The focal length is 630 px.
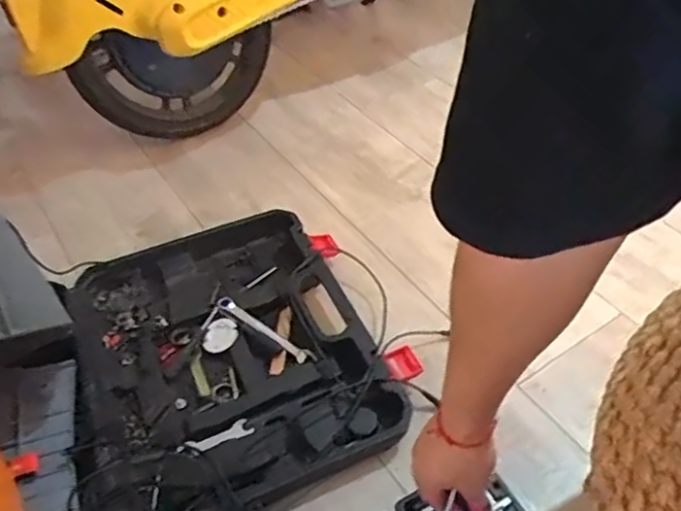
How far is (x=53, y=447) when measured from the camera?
0.72 m

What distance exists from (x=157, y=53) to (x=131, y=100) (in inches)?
3.99

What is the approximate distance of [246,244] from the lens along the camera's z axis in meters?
0.97

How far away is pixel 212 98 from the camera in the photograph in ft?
3.90

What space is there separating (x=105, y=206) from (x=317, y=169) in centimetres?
36.3

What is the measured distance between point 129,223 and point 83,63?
0.836 feet

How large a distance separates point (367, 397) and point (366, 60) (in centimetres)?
91.8

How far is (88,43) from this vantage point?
0.95 meters

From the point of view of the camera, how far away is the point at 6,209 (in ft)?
3.39

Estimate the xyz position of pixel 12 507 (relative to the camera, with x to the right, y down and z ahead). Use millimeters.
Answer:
(-338, 259, 651)

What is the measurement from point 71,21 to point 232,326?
0.51 m

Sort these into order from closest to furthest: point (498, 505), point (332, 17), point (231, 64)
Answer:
1. point (498, 505)
2. point (231, 64)
3. point (332, 17)

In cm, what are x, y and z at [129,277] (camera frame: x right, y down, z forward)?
(-30.3, 3.1, 90.8)

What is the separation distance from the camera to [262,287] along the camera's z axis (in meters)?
0.89

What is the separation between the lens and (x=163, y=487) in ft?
2.20

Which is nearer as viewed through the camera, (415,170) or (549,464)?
(549,464)

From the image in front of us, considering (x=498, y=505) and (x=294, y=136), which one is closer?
(x=498, y=505)

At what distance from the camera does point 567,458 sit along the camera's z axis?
2.403 ft

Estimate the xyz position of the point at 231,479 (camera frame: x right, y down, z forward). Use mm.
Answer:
(-118, 242, 683)

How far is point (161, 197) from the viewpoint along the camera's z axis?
1.07 m

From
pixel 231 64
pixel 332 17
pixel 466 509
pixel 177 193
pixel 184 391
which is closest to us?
pixel 466 509

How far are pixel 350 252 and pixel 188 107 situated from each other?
44.2cm

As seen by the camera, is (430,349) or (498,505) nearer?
(498,505)
